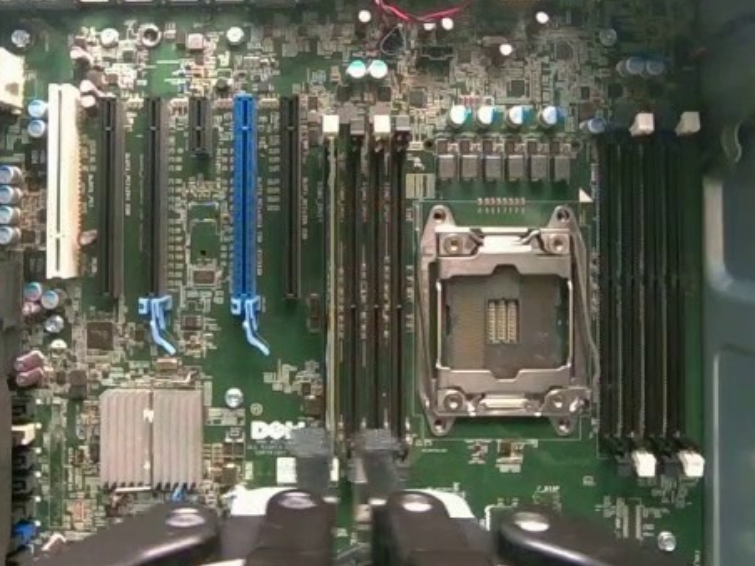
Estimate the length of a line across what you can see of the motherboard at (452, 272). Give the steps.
Actual size ≈ 30.6 cm
Endpoints: (25, 292), (698, 262)
Size in the image = √((698 - 25)² + (292 - 262)²) = 674 px
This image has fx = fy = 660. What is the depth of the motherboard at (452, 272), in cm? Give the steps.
Distance = focal length · actual size / size in the image = 660 · 30.6 / 674 = 30.0 cm
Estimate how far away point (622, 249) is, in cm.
29.8
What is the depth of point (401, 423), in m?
0.294
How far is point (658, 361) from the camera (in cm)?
29.5
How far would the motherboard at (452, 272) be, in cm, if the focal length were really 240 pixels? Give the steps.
Distance = focal length · actual size / size in the image = 240 · 30.6 / 674 = 10.9 cm
